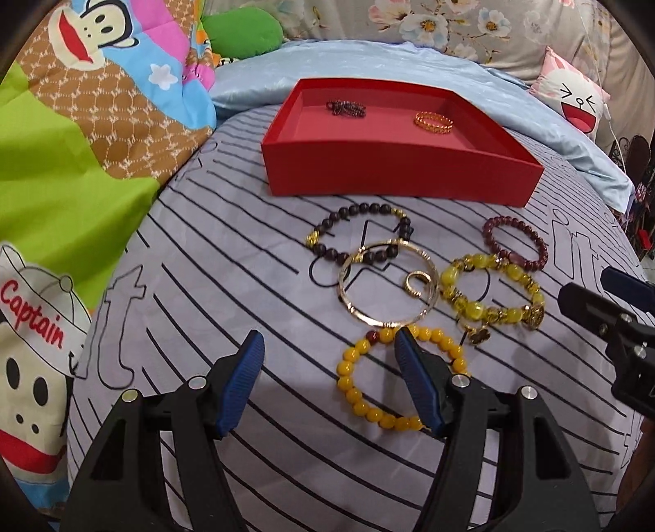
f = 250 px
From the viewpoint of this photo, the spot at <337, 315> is 138 millimetres away.
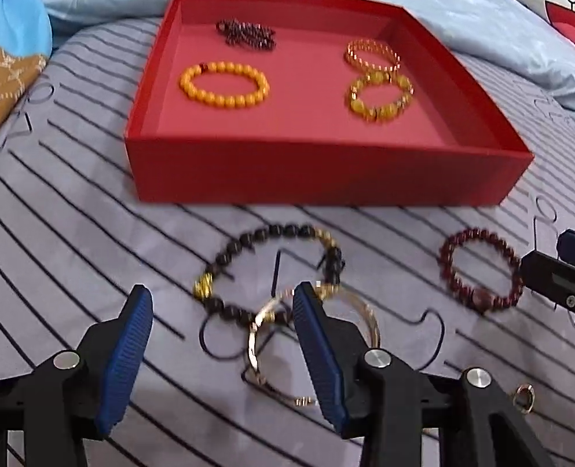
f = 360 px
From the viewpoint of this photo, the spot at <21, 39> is 237 millimetres away.
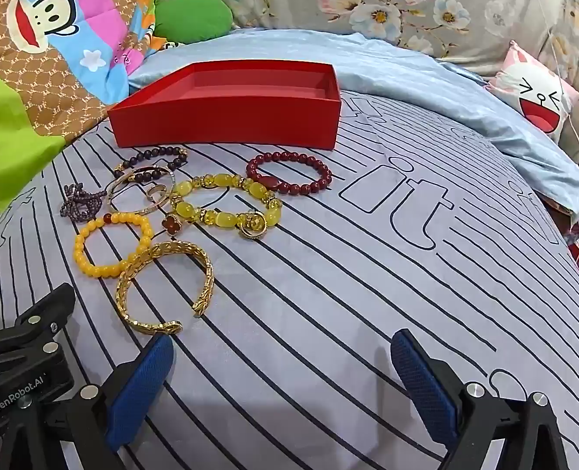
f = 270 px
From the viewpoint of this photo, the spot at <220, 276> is 146 millimetres away.
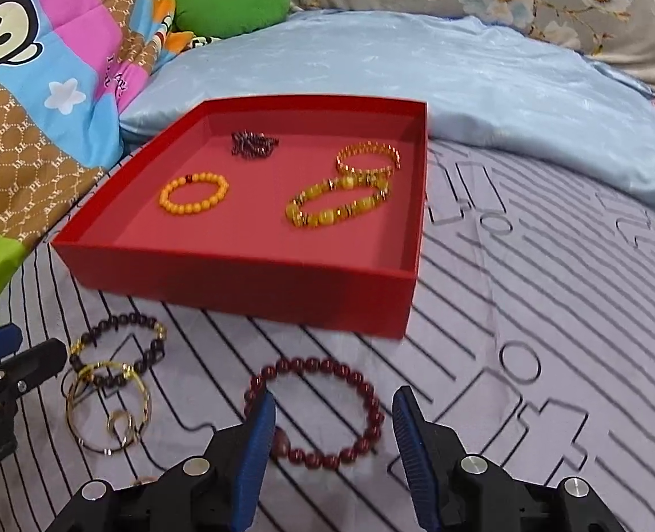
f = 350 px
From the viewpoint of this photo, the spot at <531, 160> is 321 millimetres away.
